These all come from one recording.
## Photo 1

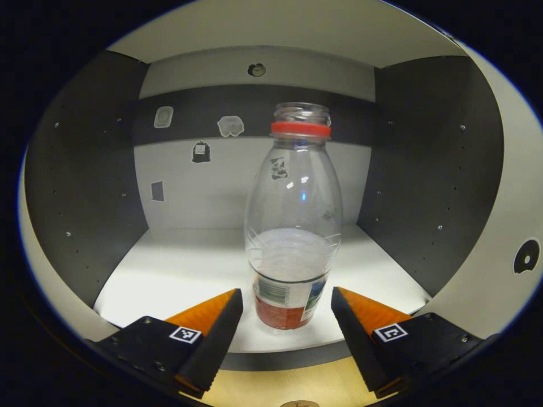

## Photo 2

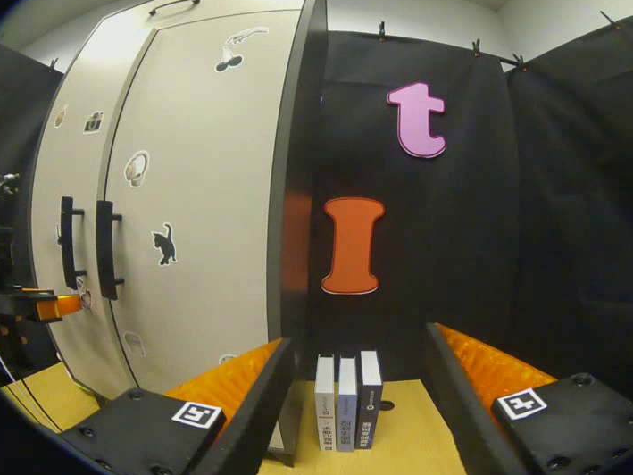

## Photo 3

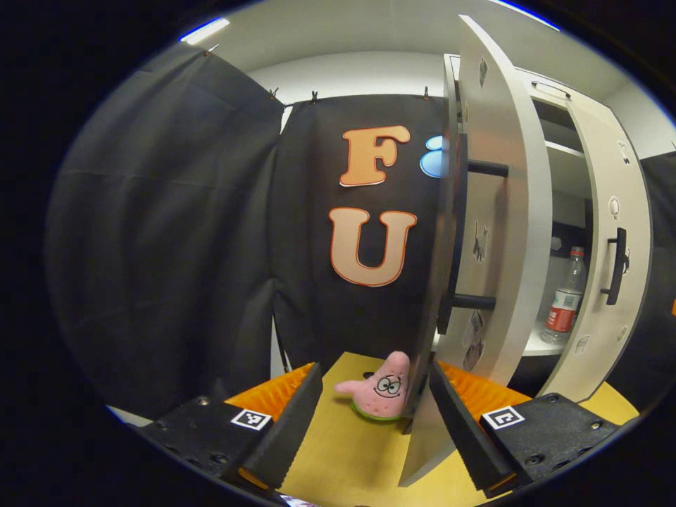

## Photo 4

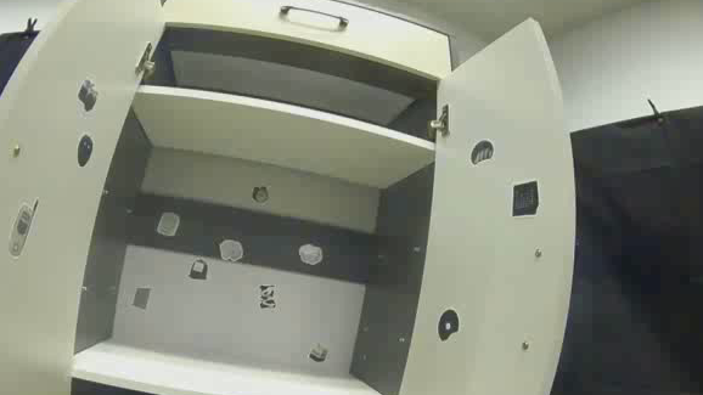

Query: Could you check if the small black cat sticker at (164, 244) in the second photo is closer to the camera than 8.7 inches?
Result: no
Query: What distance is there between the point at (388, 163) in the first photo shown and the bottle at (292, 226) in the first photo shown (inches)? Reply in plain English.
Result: The direct distance between the point at (388, 163) in the first photo shown and the bottle at (292, 226) in the first photo shown works out to 11.7 inches.
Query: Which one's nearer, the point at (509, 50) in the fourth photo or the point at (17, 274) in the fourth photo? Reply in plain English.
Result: Of the point at (509, 50) in the fourth photo and the point at (17, 274) in the fourth photo, the lower depth value goes to the point at (17, 274) in the fourth photo.
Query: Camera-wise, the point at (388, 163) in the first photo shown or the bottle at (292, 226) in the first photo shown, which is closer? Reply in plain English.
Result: Of the point at (388, 163) in the first photo shown and the bottle at (292, 226) in the first photo shown, the one in front from the camera's view is the bottle at (292, 226) in the first photo shown.
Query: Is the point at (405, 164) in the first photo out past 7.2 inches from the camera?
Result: yes
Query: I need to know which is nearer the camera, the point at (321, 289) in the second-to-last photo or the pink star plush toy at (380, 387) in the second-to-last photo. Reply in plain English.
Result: Of the pink star plush toy at (380, 387) in the second-to-last photo and the point at (321, 289) in the second-to-last photo, the one nearer the lens is the pink star plush toy at (380, 387) in the second-to-last photo.
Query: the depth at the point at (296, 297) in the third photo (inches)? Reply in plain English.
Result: The depth of the point at (296, 297) in the third photo is 33.8 inches.
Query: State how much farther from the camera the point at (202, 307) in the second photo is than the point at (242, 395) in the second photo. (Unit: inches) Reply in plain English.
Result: Measured from the camera, the point at (202, 307) in the second photo sits behind the point at (242, 395) in the second photo by 9.7 inches.
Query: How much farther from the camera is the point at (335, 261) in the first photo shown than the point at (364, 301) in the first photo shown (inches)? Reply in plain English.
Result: The depth of the point at (335, 261) in the first photo shown exceeds that of the point at (364, 301) in the first photo shown by 6.9 inches.
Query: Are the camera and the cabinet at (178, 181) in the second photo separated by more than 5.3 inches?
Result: yes
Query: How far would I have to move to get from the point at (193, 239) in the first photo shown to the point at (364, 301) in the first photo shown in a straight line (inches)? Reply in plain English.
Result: The distance separating the point at (193, 239) in the first photo shown and the point at (364, 301) in the first photo shown is roughly 12.4 inches.
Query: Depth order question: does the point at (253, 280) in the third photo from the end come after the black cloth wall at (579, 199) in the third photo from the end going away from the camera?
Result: no
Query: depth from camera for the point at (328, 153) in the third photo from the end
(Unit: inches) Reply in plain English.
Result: The point at (328, 153) in the third photo from the end appears at a camera distance of 32.2 inches.
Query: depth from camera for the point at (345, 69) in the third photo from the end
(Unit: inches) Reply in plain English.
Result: Looking through the camera, the point at (345, 69) in the third photo from the end is about 31.8 inches away.
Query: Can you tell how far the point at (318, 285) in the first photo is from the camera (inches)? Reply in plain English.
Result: Looking through the camera, the point at (318, 285) in the first photo is about 4.0 inches away.
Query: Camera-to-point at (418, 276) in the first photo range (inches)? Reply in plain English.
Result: The point at (418, 276) in the first photo lies at roughly 7.5 inches from the camera.
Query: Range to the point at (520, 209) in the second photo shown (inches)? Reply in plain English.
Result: The estimated depth of the point at (520, 209) in the second photo shown from the camera is 30.5 inches.
